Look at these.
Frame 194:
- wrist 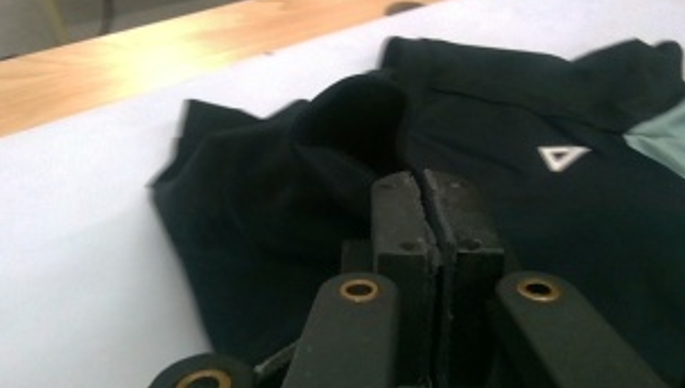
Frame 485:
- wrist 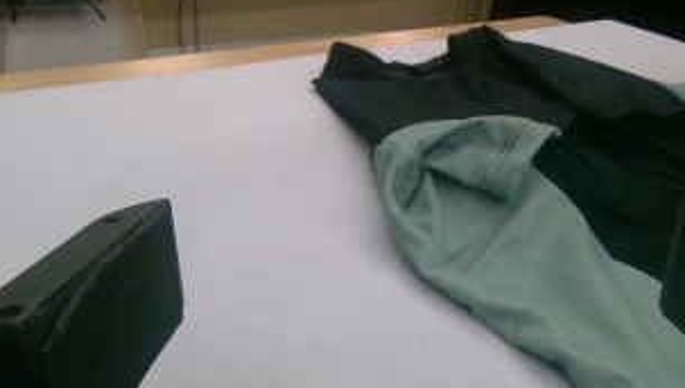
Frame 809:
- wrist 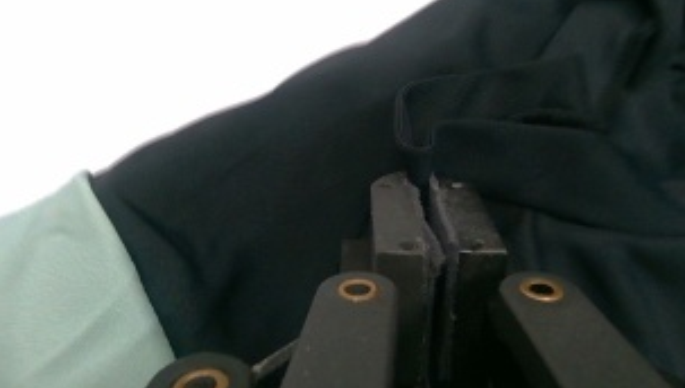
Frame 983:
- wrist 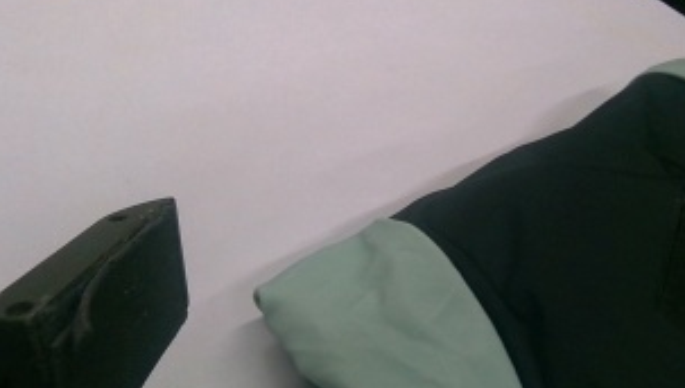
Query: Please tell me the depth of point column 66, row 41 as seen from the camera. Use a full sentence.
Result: The z-distance from the camera to point column 66, row 41 is 24.2 cm.
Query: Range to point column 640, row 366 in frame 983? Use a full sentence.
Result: The z-distance from the camera to point column 640, row 366 in frame 983 is 17.7 cm.
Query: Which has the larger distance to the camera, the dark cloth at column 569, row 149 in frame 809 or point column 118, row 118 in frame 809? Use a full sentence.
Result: Depth comparison of the dark cloth at column 569, row 149 in frame 809 and point column 118, row 118 in frame 809: the farther is point column 118, row 118 in frame 809.
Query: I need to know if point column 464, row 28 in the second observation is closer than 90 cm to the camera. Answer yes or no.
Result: yes
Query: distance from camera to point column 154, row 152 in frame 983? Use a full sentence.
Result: The camera's distance to point column 154, row 152 in frame 983 comes out to 20.9 cm.
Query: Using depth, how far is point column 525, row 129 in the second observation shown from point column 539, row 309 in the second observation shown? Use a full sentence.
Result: Taking depth into account, point column 525, row 129 in the second observation shown and point column 539, row 309 in the second observation shown are 8.4 cm apart.
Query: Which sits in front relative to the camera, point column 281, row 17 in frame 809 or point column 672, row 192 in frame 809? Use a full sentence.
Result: Of point column 281, row 17 in frame 809 and point column 672, row 192 in frame 809, the one in front from the camera's view is point column 672, row 192 in frame 809.
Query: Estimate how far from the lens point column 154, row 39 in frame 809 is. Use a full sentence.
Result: The camera is separated from point column 154, row 39 in frame 809 by 20.5 cm.
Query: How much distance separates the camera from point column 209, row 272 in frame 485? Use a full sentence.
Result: Point column 209, row 272 in frame 485 sits 21.3 cm from the camera.
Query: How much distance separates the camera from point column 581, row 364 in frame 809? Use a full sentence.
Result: From where the picture was taken, point column 581, row 364 in frame 809 is about 5.8 cm away.
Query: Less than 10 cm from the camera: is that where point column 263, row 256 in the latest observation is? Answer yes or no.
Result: no
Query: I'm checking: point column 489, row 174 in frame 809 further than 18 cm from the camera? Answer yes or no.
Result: no
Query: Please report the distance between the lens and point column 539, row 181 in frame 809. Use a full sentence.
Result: The z-distance from the camera to point column 539, row 181 in frame 809 is 15.0 cm.
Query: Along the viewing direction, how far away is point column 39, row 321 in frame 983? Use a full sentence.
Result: Point column 39, row 321 in frame 983 is at a depth of 5.8 cm.
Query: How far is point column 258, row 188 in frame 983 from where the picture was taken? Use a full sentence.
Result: Point column 258, row 188 in frame 983 sits 20.9 cm from the camera.
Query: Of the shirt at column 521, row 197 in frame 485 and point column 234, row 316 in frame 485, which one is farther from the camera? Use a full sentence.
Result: Between point column 234, row 316 in frame 485 and the shirt at column 521, row 197 in frame 485, the object deeper in the scene is the shirt at column 521, row 197 in frame 485.
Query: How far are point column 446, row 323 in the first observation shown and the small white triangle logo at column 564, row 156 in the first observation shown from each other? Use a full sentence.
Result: The distance of point column 446, row 323 in the first observation shown from the small white triangle logo at column 564, row 156 in the first observation shown is about 19.8 cm.
